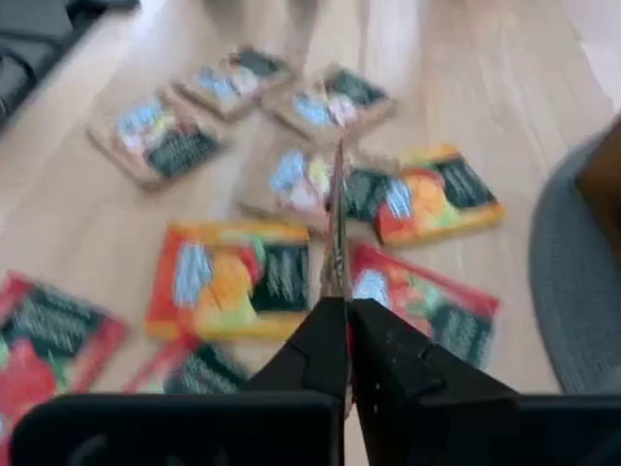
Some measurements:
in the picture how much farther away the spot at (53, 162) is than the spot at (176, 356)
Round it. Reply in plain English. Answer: With the spot at (176, 356) set to zero depth, the spot at (53, 162) sits at 3 inches.
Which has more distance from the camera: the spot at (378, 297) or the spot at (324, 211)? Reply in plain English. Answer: Measured from the camera, the farther of the spot at (324, 211) and the spot at (378, 297) is the spot at (324, 211).
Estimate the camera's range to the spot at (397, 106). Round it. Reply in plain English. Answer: From the look of it, the spot at (397, 106) is 12 inches from the camera.
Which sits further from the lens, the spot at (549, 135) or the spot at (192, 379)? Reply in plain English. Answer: As for the spot at (192, 379) and the spot at (549, 135), the farther away is the spot at (549, 135).
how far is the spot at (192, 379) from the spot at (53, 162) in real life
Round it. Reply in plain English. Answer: Straight-line distance, the spot at (53, 162) to the spot at (192, 379): 7 inches.
